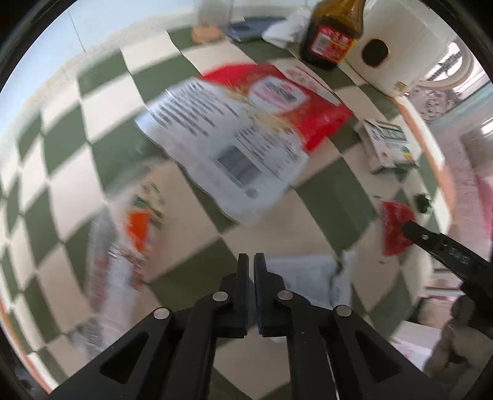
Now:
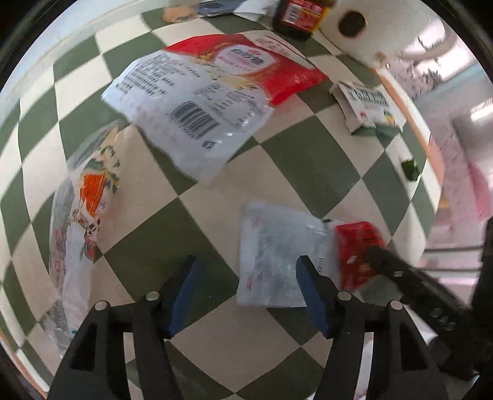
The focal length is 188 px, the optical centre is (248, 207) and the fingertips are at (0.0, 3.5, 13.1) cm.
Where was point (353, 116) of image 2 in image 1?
[375, 156]
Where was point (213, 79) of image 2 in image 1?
[251, 119]
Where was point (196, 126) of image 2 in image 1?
[241, 174]
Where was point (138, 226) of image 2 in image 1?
[182, 260]
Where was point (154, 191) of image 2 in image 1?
[197, 228]
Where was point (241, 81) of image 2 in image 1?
[276, 122]
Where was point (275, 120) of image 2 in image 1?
[308, 164]
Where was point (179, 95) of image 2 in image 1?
[221, 138]
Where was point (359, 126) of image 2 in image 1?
[380, 167]
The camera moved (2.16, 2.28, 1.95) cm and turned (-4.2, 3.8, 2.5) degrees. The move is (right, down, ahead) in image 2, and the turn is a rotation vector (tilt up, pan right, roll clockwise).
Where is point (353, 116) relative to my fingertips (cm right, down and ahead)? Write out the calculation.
Match in image 1: (375, 156)
Lens distortion: too large to triangulate
Depth by eye ~ 18.2 cm
Right of the camera ~ 12.6 cm
Down from the camera ~ -11.0 cm
Offset = (right, down, depth) - fingertips = (12.6, -11.0, 18.2) - (0.0, 3.5, 13.1) = (12.6, -14.5, 5.1) cm
Between the fingers? no
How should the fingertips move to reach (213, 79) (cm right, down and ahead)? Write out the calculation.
Match in image 1: (251, 119)
Lens distortion: too large to triangulate
Depth by eye ~ 15.4 cm
Right of the camera ~ -3.5 cm
Down from the camera ~ -12.8 cm
Offset = (right, down, depth) - fingertips = (-3.5, -12.8, 15.4) - (0.0, 3.5, 13.1) = (-3.5, -16.3, 2.3) cm
Between the fingers? no
